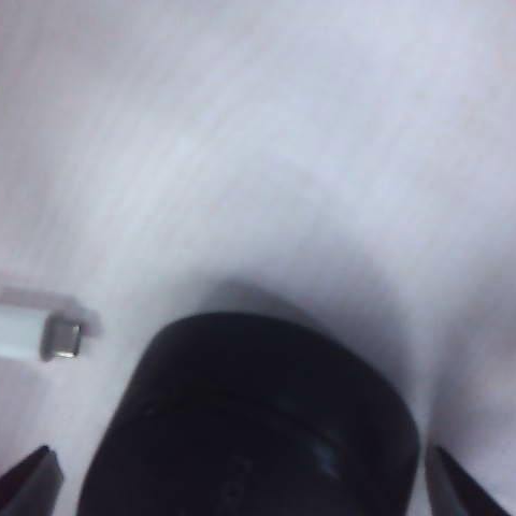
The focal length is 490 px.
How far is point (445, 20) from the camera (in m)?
0.085
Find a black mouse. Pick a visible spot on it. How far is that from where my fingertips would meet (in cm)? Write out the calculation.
Where the fingertips would meet: at (239, 454), depth ≈ 9.5 cm
Black mouse: at (252, 424), depth ≈ 7.9 cm
Ahead = object depth - fingertip depth = 7.9 - 9.5 = -1.6 cm
Right of the fingertips ≈ 0.4 cm
Down from the fingertips ≈ -1.1 cm
Total distance = sqrt(ahead^2 + right^2 + down^2) = sqrt((-1.6)^2 + 0.4^2 + (-1.1)^2) = 2.0 cm
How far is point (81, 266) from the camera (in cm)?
11.3
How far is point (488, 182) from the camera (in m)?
0.089
